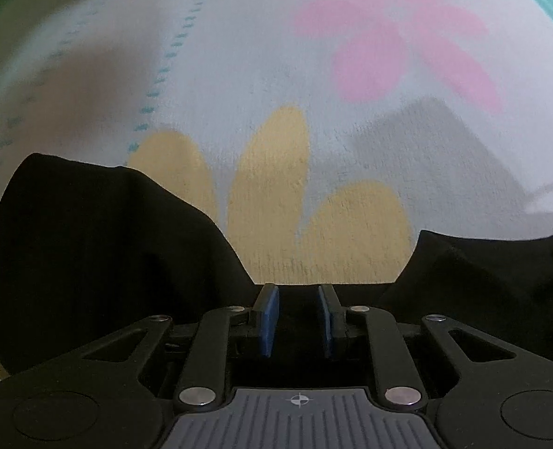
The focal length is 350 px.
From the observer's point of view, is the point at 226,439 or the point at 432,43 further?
the point at 432,43

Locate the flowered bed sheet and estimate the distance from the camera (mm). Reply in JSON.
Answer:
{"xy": [256, 66], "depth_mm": 308}

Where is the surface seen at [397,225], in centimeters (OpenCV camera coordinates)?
(8.1, 0.1, 22.6)

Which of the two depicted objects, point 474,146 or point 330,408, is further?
point 474,146

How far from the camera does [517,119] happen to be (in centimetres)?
28.4

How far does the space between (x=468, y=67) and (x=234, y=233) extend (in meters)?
0.310

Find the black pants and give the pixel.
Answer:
[92, 257]

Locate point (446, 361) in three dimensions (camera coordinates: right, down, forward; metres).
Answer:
(0.040, 0.032, 0.071)

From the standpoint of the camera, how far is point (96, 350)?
78 mm

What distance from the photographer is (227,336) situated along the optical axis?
8.8cm

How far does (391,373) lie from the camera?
2.71 inches

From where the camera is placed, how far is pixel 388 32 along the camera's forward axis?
0.337 metres

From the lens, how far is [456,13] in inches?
14.68

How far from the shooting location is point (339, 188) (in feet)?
0.787

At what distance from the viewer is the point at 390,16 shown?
35.3 cm

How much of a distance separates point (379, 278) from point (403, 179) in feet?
0.264

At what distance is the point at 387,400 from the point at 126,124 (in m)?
0.286

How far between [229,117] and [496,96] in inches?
10.78

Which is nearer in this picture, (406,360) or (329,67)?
(406,360)
